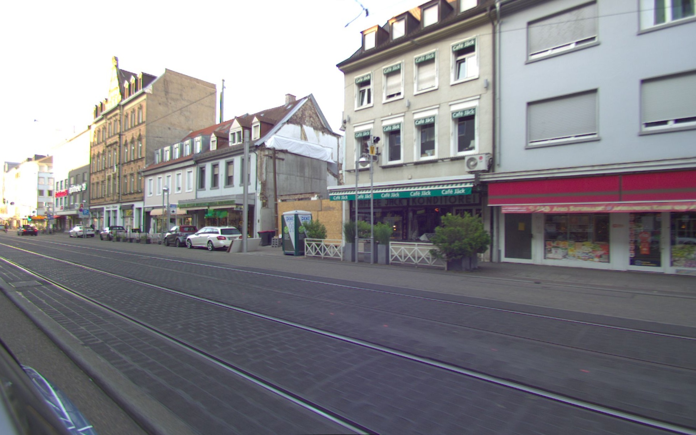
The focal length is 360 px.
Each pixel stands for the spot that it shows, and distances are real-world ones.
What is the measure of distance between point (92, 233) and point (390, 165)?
42719 mm

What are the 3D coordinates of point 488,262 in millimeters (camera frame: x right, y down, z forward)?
(6080, 1863, 15059)

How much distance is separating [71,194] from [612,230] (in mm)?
74568

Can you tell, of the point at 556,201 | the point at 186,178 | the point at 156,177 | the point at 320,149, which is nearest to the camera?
the point at 556,201

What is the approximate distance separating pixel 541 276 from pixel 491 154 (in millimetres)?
6062

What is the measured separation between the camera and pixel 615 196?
37.7ft

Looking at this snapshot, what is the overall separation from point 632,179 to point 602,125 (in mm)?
2690

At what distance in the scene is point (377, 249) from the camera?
15.8 metres

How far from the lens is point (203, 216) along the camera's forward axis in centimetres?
3314

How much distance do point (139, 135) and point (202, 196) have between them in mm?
17037

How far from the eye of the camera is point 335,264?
1524cm

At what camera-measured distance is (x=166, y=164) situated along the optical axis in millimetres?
36736

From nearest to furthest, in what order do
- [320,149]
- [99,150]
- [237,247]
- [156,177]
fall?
1. [237,247]
2. [320,149]
3. [156,177]
4. [99,150]

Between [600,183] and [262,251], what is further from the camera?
[262,251]

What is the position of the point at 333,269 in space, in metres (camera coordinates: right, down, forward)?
(-0.34, 1.88, 13.12)

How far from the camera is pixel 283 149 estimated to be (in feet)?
91.7

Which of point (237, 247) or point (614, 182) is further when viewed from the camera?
point (237, 247)

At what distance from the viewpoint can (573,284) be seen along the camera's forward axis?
993 cm

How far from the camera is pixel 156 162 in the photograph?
41.0 metres

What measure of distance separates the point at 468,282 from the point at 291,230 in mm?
10727

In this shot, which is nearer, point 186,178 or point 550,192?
point 550,192

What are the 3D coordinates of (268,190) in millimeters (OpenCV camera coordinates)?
(-5537, -1893, 26840)

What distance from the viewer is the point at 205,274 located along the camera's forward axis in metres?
10.5
